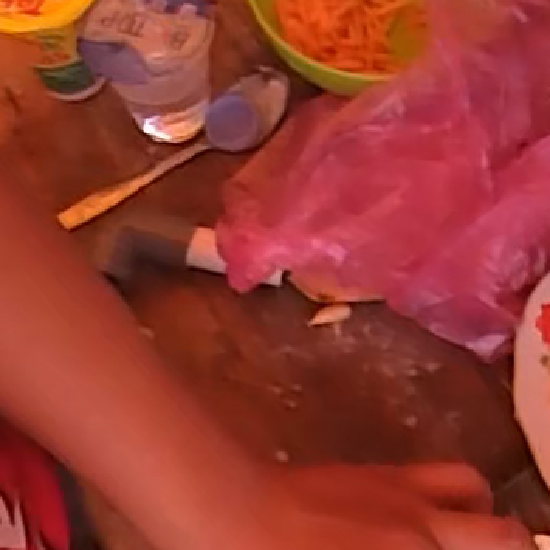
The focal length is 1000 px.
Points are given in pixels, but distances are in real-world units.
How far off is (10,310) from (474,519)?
8.19 inches

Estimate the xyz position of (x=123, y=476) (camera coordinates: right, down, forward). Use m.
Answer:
(-0.060, 0.079, 0.413)

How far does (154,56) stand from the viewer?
0.52m

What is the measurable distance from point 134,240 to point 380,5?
20.9 cm

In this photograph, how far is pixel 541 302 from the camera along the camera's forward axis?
51.1 centimetres

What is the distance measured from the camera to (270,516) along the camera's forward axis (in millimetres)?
428

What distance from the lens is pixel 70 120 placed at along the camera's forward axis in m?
0.62

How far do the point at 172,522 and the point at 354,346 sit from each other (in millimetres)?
162

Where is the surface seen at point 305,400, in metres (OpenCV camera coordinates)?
(0.017, 0.065, 0.538)

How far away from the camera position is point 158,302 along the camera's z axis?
1.838 feet

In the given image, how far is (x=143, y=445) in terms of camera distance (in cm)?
41.3

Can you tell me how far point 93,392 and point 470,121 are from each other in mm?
221

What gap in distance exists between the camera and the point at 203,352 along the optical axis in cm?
55.6

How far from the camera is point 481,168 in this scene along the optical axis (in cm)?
49.3

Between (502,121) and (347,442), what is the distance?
0.18 meters

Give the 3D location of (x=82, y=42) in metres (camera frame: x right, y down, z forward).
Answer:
(-0.103, -0.125, 0.530)

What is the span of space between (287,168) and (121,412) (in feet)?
0.65

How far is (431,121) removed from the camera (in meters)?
0.52
